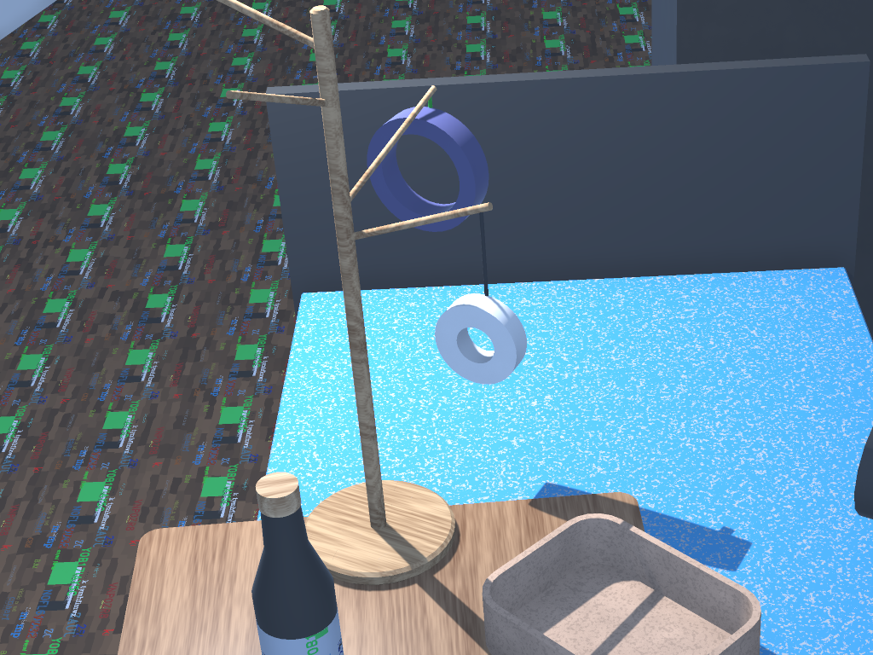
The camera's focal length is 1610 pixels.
Work out how far the bottle at (291, 578) is from the camera's viewpoint.
(A) 0.64 m
(B) 1.13 m
=> B
Which is nearer to the camera, would you say: the point at (261, 242) or the point at (609, 626)?
(A) the point at (609, 626)
(B) the point at (261, 242)
=> A
Which of the two, the point at (429, 29) or the point at (514, 359), is further from the camera?
(A) the point at (429, 29)
(B) the point at (514, 359)
=> A
What distance separates the bottle at (291, 578) from the point at (609, 626)?
(A) 0.30 m
(B) 0.56 m
(C) 0.16 m
=> A
closer one? the point at (367, 92) / the point at (727, 570)
(A) the point at (367, 92)
(B) the point at (727, 570)
=> B
What is the distance between the camera and the point at (633, 597)?
(A) 5.98 m
(B) 12.67 m
(C) 1.33 m
(D) 2.82 m
=> C
I want to know how far the point at (429, 29) is from the point at (514, 359).
(A) 3.95 m
(B) 8.10 m
=> A
